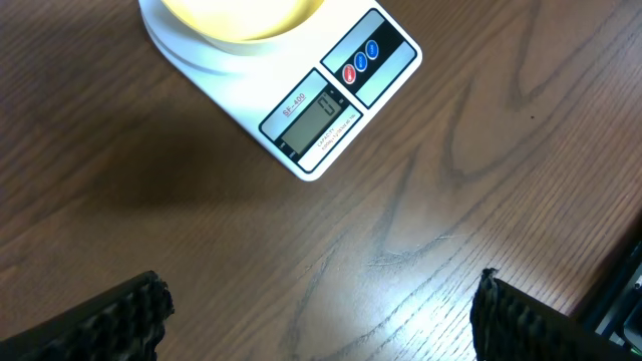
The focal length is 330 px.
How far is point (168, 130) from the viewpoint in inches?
10.59

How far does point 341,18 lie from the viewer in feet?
0.87

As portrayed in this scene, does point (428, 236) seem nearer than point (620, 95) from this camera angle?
Yes

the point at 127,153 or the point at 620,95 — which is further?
the point at 620,95

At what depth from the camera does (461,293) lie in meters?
0.28

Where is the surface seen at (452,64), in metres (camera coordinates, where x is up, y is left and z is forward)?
(0.106, -0.117, 0.295)

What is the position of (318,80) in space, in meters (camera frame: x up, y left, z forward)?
(0.080, 0.004, 0.262)

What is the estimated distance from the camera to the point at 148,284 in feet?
0.29

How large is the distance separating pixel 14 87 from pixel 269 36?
21.4 centimetres

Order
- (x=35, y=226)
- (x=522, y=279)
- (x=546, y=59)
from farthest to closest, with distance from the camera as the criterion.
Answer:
(x=546, y=59) > (x=522, y=279) > (x=35, y=226)

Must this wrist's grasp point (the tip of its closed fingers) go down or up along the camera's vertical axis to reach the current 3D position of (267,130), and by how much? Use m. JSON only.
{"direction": "up", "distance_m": 0.073}

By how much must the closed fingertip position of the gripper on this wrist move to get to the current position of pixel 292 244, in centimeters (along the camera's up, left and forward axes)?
(-1.8, 2.5, 17.4)

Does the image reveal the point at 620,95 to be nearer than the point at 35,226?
No

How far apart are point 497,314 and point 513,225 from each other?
23.3 cm

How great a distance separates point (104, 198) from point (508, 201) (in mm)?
341

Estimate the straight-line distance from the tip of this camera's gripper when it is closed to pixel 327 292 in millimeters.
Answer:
182

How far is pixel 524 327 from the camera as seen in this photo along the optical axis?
0.08 m

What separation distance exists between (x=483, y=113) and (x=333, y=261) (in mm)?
188

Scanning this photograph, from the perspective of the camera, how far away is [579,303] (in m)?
0.28

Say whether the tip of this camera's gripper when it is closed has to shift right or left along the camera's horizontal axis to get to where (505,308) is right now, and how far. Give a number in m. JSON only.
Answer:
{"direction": "right", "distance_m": 0.048}

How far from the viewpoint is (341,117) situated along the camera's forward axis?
265mm

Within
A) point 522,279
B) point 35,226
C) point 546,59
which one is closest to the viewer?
point 35,226

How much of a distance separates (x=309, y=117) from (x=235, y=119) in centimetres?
6.4

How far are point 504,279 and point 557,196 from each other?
0.09 meters

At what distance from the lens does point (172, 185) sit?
265 millimetres

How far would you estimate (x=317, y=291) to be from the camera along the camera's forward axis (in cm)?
26.7

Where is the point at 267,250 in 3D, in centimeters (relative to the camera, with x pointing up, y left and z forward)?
(-5.7, 4.6, 26.7)
